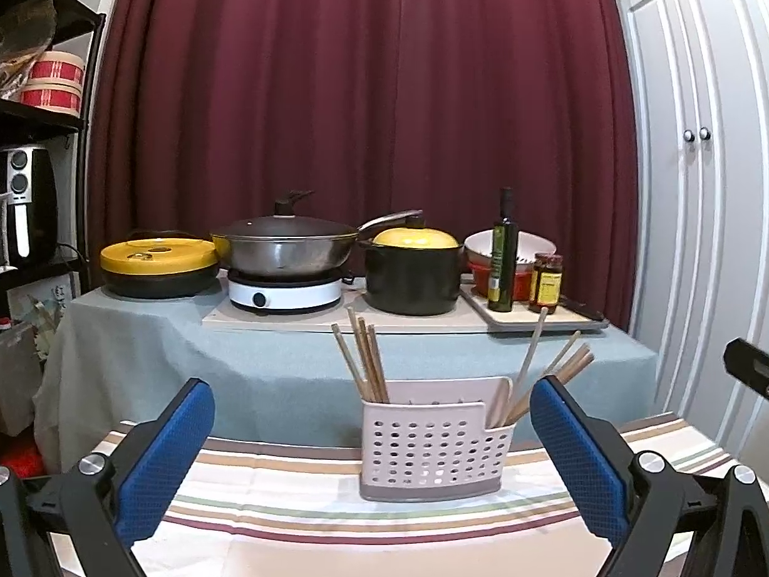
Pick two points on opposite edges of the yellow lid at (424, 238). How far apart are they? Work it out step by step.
Real span ≈ 17.1 cm
Opposite edges: (376, 236), (456, 240)
Span in the image = sqrt((456 - 376)^2 + (240 - 236)^2) = 80 px
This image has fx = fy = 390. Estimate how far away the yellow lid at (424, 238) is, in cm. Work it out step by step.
Depth = focal length * real span / span in the image = 390 * 17.1 / 80 = 83.4 cm
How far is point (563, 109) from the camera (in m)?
1.055
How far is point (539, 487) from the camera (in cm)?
43.0
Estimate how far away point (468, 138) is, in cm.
109.7
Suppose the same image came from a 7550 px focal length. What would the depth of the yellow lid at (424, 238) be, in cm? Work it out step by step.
Depth = focal length * real span / span in the image = 7550 * 17.1 / 80 = 1613.8 cm
